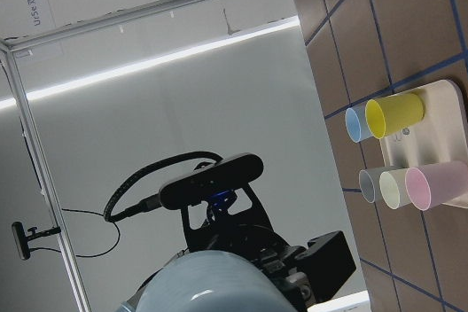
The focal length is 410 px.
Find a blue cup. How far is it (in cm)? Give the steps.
Position in the image: (356, 124)
Edge pixels: (353, 107), (361, 140)
Size in the image = √((361 - 353)² + (140 - 107)²) = 34 px
Physical size ≈ 7.2 cm
Distance = focal length × physical size / size in the image = 410 × 7.2 / 34 = 86.8 cm
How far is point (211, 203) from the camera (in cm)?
32.4
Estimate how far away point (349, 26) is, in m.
0.96
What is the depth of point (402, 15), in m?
0.75
